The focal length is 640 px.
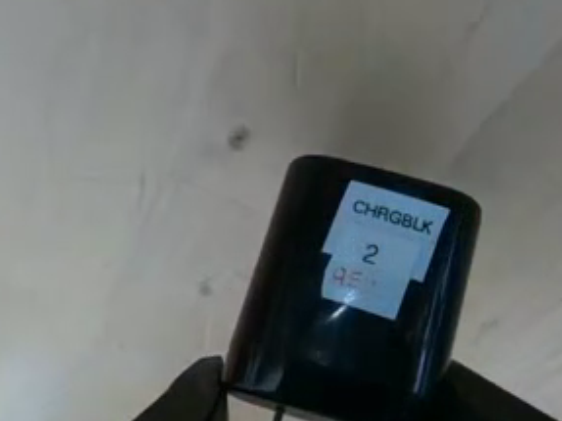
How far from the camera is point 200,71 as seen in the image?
12.3 centimetres

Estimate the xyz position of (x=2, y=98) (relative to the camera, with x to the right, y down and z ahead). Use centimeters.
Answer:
(-5.7, -2.3, 13.1)

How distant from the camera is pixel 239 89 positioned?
4.90 inches

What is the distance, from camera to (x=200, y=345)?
189 mm

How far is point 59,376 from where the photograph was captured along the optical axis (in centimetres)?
21.0

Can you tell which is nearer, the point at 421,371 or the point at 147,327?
the point at 421,371

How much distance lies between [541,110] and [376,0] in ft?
0.126

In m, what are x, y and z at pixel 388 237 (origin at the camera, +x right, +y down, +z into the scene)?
(0.016, 0.004, 0.094)

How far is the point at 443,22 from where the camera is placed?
0.367 ft

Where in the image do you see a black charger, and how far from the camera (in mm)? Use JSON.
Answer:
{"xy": [353, 304], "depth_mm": 92}

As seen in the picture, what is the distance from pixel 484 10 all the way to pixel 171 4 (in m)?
0.053

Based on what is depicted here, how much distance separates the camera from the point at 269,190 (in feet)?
0.466

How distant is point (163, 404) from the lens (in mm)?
84

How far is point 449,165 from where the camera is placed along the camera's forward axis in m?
0.133

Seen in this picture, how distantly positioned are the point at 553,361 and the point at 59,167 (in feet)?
0.466

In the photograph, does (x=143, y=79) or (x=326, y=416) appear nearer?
(x=326, y=416)

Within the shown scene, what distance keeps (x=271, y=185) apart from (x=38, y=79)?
2.05 inches

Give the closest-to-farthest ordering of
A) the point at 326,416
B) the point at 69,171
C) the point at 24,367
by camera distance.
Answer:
the point at 326,416, the point at 69,171, the point at 24,367
